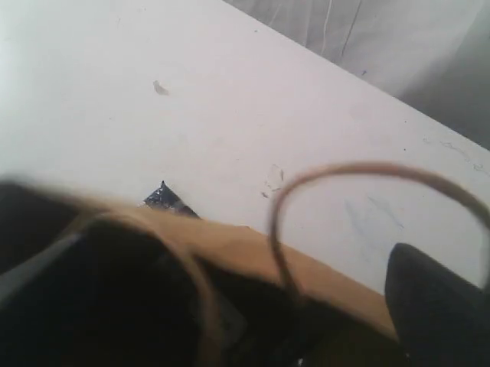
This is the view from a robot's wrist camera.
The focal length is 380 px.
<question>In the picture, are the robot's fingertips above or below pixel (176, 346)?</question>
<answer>The robot's fingertips appear above pixel (176, 346) in the picture.</answer>
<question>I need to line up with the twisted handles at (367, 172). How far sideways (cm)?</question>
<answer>For the twisted handles at (367, 172): 15.9 centimetres to the right.</answer>
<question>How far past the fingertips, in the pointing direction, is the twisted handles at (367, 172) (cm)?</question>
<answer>Approx. 34.1 centimetres.</answer>
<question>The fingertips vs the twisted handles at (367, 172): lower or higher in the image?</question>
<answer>In the image, the fingertips appear lower than the twisted handles at (367, 172).</answer>
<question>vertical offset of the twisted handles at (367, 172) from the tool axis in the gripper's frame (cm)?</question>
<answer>The gripper's vertical error to the twisted handles at (367, 172), expressed in its own frame, is 10.2 centimetres down.</answer>
